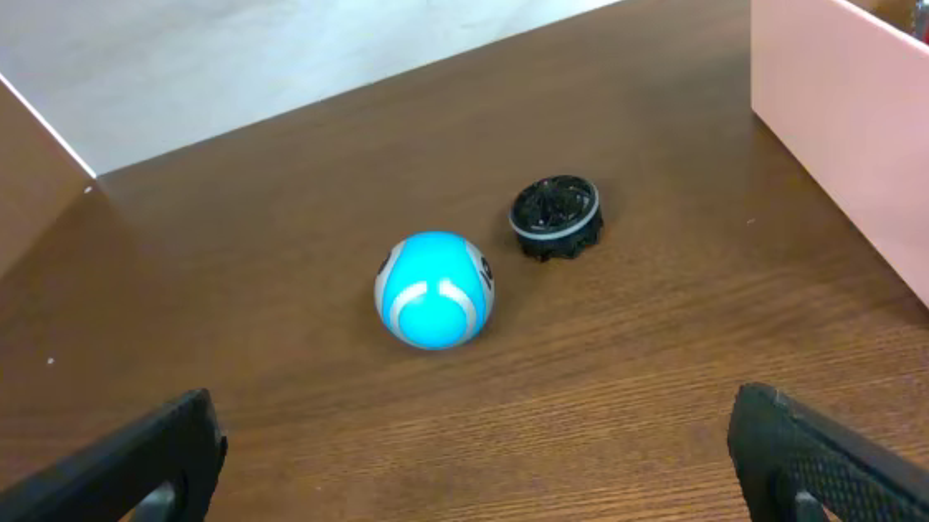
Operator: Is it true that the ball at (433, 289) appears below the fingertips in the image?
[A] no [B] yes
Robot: [A]
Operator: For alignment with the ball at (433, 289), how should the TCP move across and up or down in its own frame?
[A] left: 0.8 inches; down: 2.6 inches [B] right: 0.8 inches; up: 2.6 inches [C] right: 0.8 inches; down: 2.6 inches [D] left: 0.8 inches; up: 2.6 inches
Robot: [A]
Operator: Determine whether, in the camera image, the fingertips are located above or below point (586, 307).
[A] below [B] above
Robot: [A]
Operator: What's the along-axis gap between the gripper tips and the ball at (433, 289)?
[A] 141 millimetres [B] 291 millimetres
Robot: [A]
